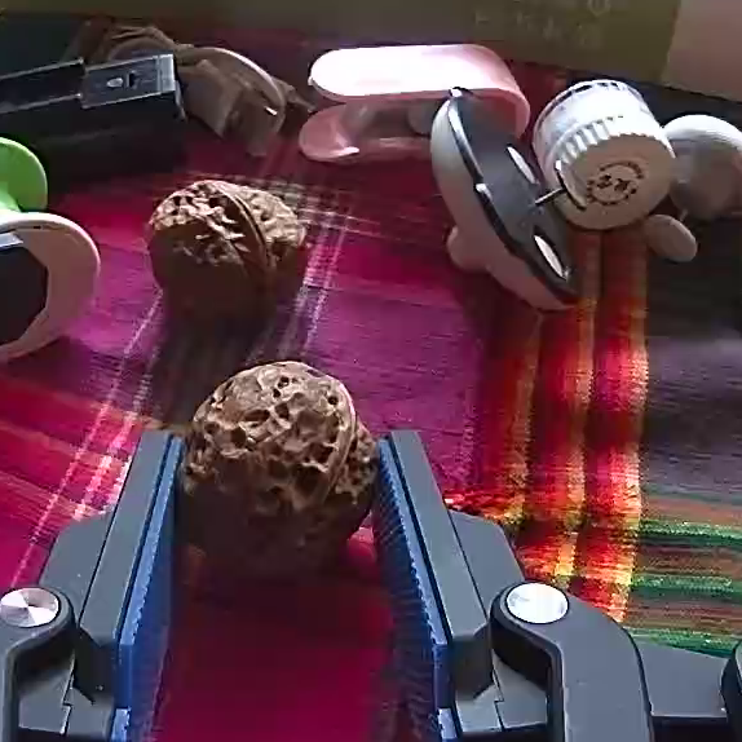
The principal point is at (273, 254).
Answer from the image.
Tell me the x, y and z of the pink clip as seen from the camera, in inches, with x right, y down, z forward.
(1.1, -1.3, 6.3)
so where's the small grey-and-white toy relative to the camera? x, y, z please, in inches, axes x right, y down, z forward.
(1.5, -0.3, 5.0)
where is the walnut relative to the camera? answer as x, y, z in inches, using x right, y down, z forward.
(0.0, 1.1, 4.1)
